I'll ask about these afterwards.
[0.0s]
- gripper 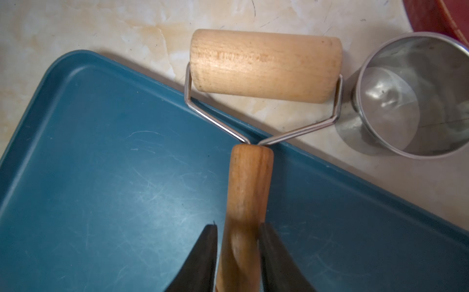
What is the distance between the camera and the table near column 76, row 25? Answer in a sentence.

The table near column 76, row 25 has a depth from the camera of 0.161 metres.

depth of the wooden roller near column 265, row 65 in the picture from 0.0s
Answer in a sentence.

Measured from the camera, the wooden roller near column 265, row 65 in the picture from 0.0s is 0.106 metres away.

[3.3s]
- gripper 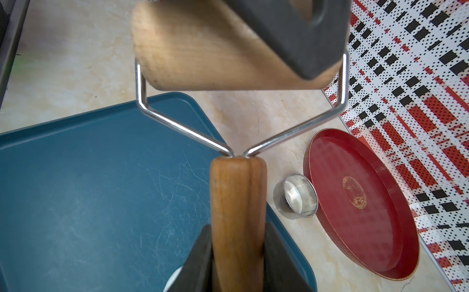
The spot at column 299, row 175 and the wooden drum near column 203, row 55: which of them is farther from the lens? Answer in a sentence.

Given the spot at column 299, row 175 and the wooden drum near column 203, row 55, the farther one from the lens is the spot at column 299, row 175.

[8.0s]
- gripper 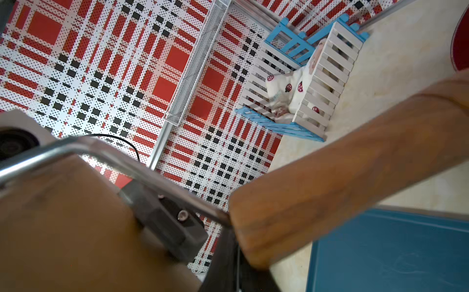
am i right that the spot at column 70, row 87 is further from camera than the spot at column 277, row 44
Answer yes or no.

No.

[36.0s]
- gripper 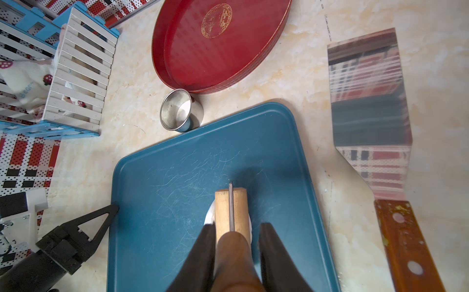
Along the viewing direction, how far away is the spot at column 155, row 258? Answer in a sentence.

The depth of the spot at column 155, row 258 is 0.276 metres.

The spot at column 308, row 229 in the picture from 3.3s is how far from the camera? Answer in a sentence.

Looking through the camera, the spot at column 308, row 229 in the picture from 3.3s is about 0.294 metres away.

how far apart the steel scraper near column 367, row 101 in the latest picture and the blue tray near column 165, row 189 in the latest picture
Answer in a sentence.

The steel scraper near column 367, row 101 in the latest picture and the blue tray near column 165, row 189 in the latest picture sit about 0.327 metres from each other.

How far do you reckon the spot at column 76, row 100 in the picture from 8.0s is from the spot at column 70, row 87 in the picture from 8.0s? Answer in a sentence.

Going straight from the spot at column 76, row 100 in the picture from 8.0s to the spot at column 70, row 87 in the picture from 8.0s covers 0.037 metres.

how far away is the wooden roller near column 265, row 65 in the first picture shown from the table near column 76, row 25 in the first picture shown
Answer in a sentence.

The direct distance between the table near column 76, row 25 in the first picture shown and the wooden roller near column 265, row 65 in the first picture shown works out to 0.195 metres.

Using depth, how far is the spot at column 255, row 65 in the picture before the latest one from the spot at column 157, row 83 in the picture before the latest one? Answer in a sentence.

The spot at column 255, row 65 in the picture before the latest one and the spot at column 157, row 83 in the picture before the latest one are 0.383 metres apart.

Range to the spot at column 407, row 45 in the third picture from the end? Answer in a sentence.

Looking through the camera, the spot at column 407, row 45 in the third picture from the end is about 0.430 metres away.

